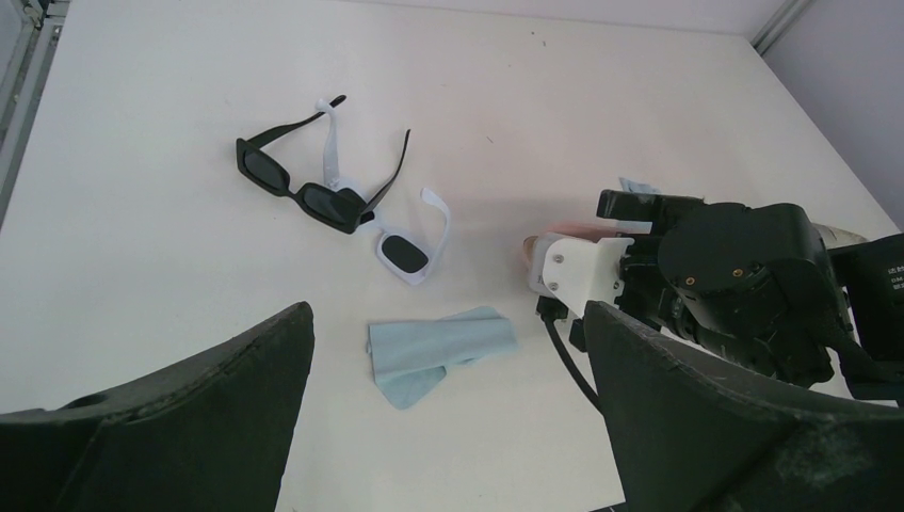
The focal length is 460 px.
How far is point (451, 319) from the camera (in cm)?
44.6
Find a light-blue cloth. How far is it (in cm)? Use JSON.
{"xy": [416, 349], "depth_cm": 42.1}
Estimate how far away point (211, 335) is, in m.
0.39
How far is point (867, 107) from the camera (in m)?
0.75
